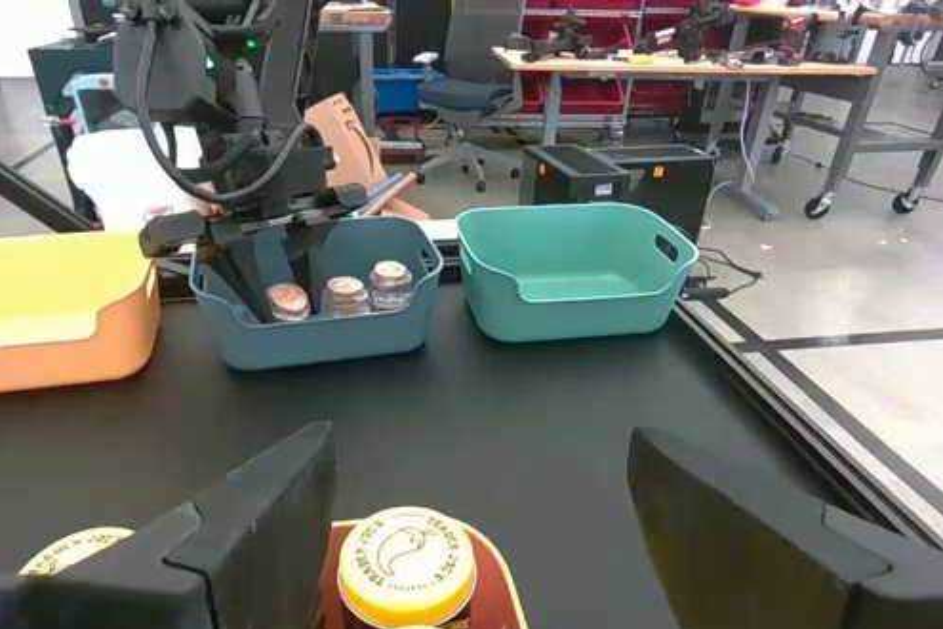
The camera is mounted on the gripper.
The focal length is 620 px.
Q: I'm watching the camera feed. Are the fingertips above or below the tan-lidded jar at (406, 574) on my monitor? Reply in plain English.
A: In the camera image, the fingertips are above the tan-lidded jar at (406, 574).
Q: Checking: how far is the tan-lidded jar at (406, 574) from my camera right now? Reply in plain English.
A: The image puts the tan-lidded jar at (406, 574) at a depth of 21.3 centimeters.
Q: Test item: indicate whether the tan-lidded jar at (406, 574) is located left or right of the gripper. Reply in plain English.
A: In this image, the tan-lidded jar at (406, 574) sits on the gripper's left.
